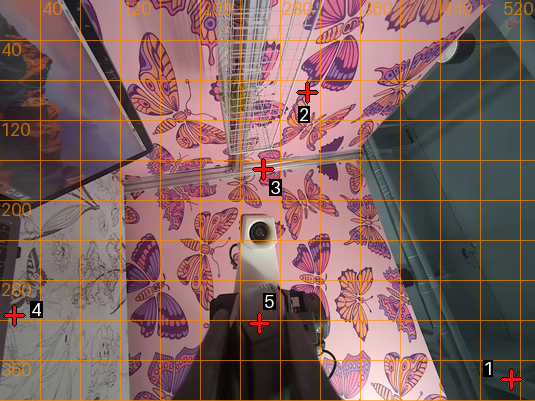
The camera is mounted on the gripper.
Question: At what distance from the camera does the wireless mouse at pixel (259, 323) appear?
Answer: 81 millimetres

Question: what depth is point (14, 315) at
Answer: 294 millimetres

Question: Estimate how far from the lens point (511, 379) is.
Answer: 1620 millimetres

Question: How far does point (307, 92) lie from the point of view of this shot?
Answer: 607 millimetres

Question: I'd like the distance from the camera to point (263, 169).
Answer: 885 millimetres

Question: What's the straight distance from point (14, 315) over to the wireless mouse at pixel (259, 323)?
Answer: 413 millimetres

